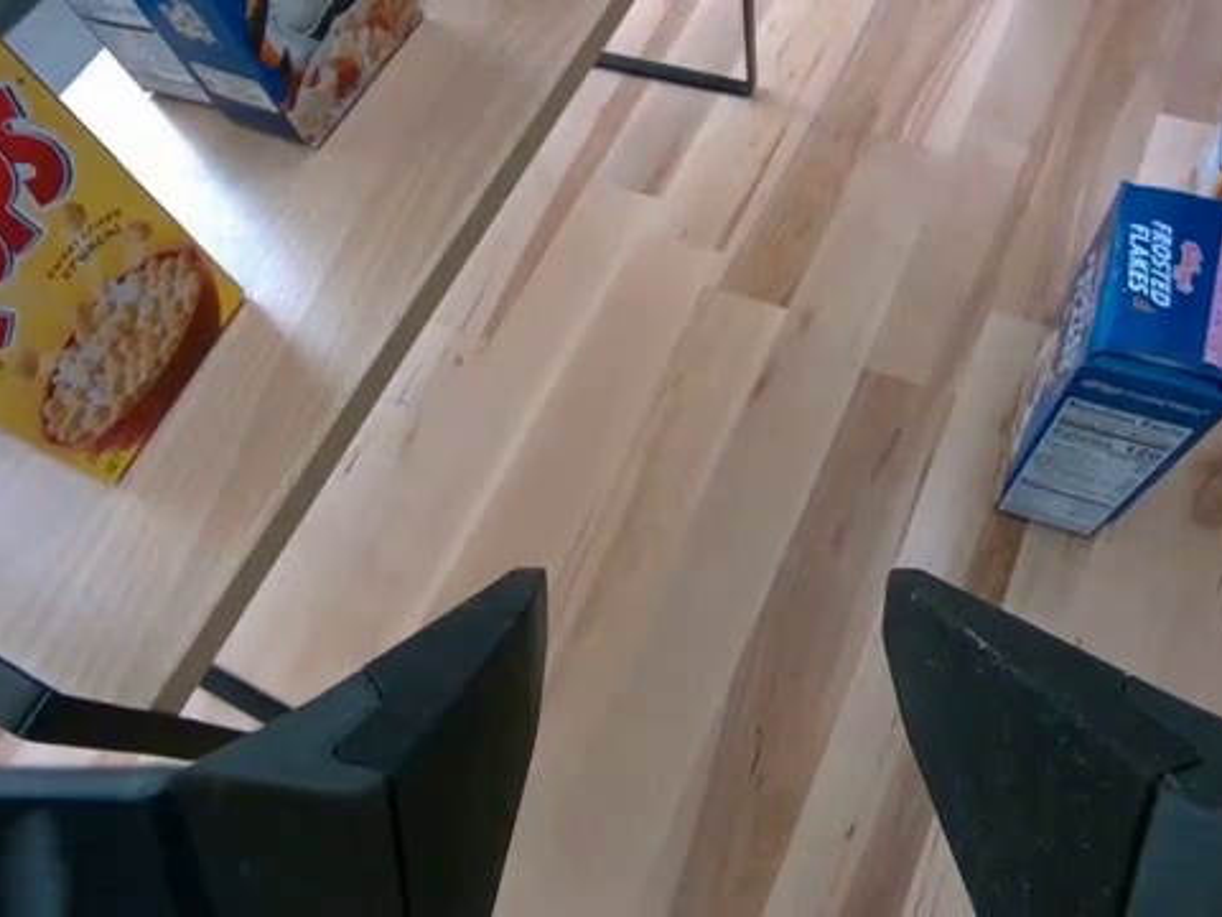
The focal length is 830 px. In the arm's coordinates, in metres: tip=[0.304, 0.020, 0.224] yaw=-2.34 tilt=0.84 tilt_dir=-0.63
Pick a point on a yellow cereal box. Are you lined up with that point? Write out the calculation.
Yellow cereal box: at (31, 294)
Where the gripper would land if it went straight down: (776, 798)
Error right in the image: about -0.169 m
Error up in the image: about 0.097 m
Image right, in the arm's axes = (cos(yaw), sin(yaw)) = (cos(-2.34), sin(-2.34)) = (-0.696, -0.718)
Image up, in the arm's axes = (-sin(yaw), cos(yaw)) = (0.718, -0.696)
Move = error right * image right + error up * image up = -0.169 * (-0.696, -0.718) + 0.097 * (0.718, -0.696) = (0.187, 0.054) m
Goal = tip + move = (0.304, 0.020) + (0.187, 0.054) = (0.491, 0.074) m
Length of the move = sqrt(0.187^2 + 0.054^2) = 0.195 m
Lined up (within 0.02 m)? 0.195 >= 0.02, so no
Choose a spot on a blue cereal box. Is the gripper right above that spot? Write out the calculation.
Blue cereal box: at (1136, 370)
Where the gripper would land if it went straight down: (776, 798)
Error right in the image: about 0.112 m
Error up in the image: about 0.099 m
Image right, in the arm's axes = (cos(yaw), sin(yaw)) = (cos(-2.34), sin(-2.34)) = (-0.696, -0.718)
Image up, in the arm's axes = (-sin(yaw), cos(yaw)) = (0.718, -0.696)
Move = error right * image right + error up * image up = 0.112 * (-0.696, -0.718) + 0.099 * (0.718, -0.696) = (-0.007, -0.149) m
Goal = tip + move = (0.304, 0.020) + (-0.007, -0.149) = (0.297, -0.129) m
Length of the move = sqrt((-0.007)^2 + (-0.149)^2) = 0.149 m
Lined up (within 0.02 m)? 0.149 >= 0.02, so no
